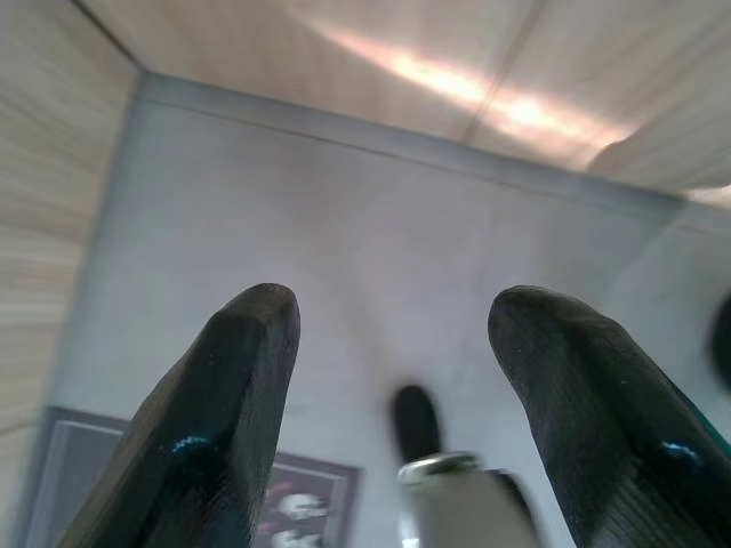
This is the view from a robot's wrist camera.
- Identify whichever of the point at 139,69 and the point at 643,136 lies farther from the camera.
- The point at 139,69.
- Identify whichever of the point at 452,40 and the point at 27,440 lies farther from the camera.
- The point at 27,440.
- Identify whichever of the point at 50,332 and the point at 656,118 lies farther from the camera.
- The point at 50,332.
